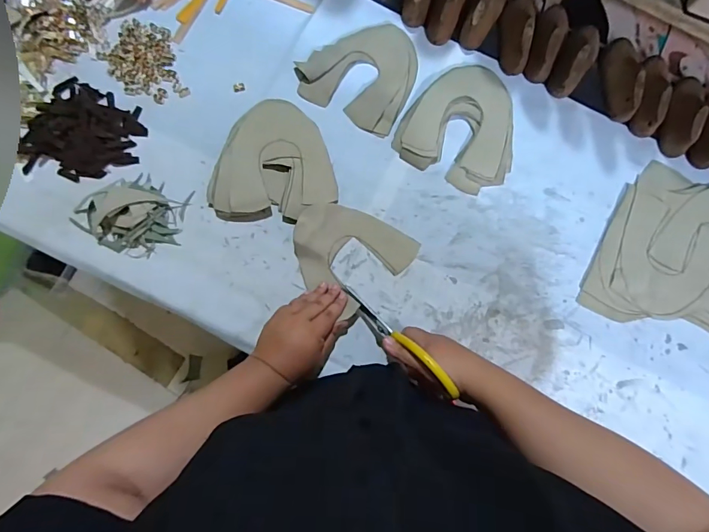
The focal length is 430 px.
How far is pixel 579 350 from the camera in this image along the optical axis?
606 mm

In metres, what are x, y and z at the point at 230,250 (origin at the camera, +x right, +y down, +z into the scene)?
(-0.178, -0.022, 0.612)

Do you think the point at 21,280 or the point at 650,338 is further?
the point at 21,280

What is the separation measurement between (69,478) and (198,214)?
1.205ft

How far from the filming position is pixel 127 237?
594 millimetres

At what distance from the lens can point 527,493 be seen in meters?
0.26

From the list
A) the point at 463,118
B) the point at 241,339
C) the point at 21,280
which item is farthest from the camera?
the point at 21,280

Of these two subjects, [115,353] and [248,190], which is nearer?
[248,190]

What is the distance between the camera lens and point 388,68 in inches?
26.07

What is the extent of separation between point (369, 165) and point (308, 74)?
171mm

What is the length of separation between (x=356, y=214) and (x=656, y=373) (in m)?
0.48

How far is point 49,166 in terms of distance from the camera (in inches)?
24.27

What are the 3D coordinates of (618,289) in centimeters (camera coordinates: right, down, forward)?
(38.5, 3.3, 61.8)

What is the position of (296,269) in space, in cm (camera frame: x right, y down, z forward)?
(-8.2, 0.4, 60.9)

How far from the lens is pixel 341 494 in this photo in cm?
25.2

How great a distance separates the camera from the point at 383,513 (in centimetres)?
24.3

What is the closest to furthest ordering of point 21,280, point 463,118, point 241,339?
1. point 241,339
2. point 463,118
3. point 21,280

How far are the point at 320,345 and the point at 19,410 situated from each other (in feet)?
4.52

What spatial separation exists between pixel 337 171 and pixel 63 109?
411 millimetres

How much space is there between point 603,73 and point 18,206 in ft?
2.97

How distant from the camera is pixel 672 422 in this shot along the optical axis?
594 mm

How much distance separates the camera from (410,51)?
670 millimetres
